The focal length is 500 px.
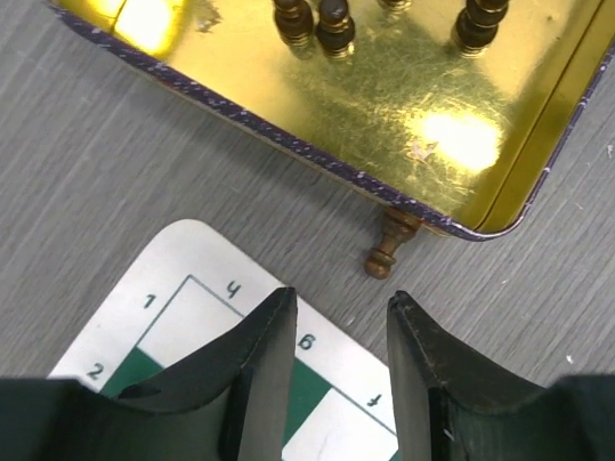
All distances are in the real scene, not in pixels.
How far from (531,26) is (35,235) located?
218mm

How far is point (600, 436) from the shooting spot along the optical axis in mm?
30

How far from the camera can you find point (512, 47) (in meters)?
0.19

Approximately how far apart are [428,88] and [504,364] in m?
0.12

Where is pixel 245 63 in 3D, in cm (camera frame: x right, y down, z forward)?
(-2.4, -6.7, 20.1)

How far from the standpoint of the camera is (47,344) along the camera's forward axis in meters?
0.21

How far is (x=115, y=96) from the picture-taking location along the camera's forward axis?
0.688 ft

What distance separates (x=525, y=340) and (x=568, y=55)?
11.5 centimetres

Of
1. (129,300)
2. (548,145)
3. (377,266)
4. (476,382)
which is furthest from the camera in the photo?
(129,300)

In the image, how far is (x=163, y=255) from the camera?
0.675ft

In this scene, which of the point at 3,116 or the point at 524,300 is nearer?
the point at 524,300

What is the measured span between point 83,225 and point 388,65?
140mm

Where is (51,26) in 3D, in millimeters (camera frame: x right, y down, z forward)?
(-104, -84, 213)

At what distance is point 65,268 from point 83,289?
0.01 meters

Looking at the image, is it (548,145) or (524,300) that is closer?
(548,145)

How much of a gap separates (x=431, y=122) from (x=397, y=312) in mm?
102

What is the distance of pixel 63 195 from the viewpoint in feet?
0.69

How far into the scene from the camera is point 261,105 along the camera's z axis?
0.20 meters

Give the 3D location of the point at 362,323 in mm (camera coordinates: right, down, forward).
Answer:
(23, 38, 198)

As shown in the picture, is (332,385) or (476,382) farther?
(332,385)

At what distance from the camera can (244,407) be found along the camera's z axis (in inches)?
2.90

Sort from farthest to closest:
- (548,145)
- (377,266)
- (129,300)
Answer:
1. (129,300)
2. (377,266)
3. (548,145)

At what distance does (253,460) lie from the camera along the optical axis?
0.08m
